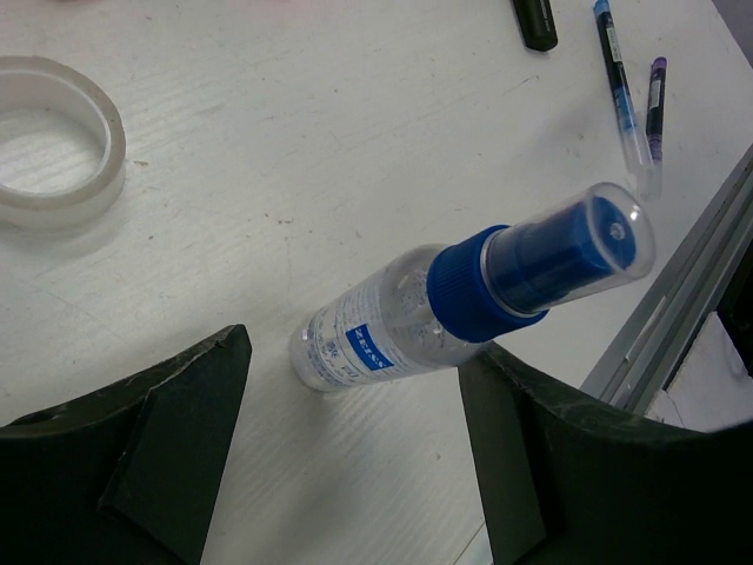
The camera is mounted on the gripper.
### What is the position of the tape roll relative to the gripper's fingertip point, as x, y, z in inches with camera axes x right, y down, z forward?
-4.0, -3.2, -0.1

